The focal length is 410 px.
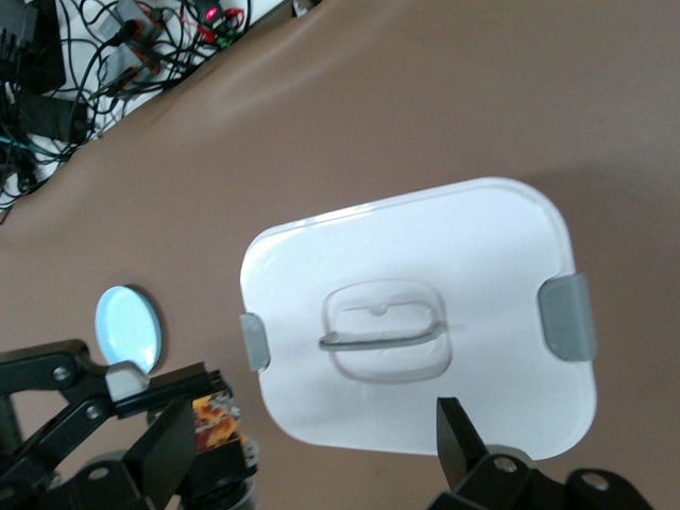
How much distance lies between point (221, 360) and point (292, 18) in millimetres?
547

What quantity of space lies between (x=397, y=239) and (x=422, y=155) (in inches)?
7.14

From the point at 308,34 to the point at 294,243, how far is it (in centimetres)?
32.0

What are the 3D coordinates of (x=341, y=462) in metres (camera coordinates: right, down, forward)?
(-0.001, 0.308, 0.612)

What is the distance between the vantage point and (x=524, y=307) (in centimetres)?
32.5

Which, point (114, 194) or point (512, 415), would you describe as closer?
point (512, 415)

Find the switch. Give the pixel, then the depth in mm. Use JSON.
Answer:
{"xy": [218, 417], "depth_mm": 243}

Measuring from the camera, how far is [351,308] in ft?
1.316

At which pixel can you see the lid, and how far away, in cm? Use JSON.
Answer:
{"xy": [425, 255], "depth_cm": 35.9}

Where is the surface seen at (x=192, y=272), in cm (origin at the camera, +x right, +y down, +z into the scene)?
(-26.1, 2.8, 71.6)

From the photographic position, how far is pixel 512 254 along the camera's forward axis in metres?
0.325

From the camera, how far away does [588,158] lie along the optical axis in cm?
42.5

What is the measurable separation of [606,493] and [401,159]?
0.463 metres

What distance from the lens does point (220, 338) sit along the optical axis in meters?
0.702

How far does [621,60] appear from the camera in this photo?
40.2cm

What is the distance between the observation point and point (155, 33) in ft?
2.177

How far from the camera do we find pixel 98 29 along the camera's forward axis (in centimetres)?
72.1

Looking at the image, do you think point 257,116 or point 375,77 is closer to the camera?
point 375,77

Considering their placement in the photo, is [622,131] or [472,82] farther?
[472,82]
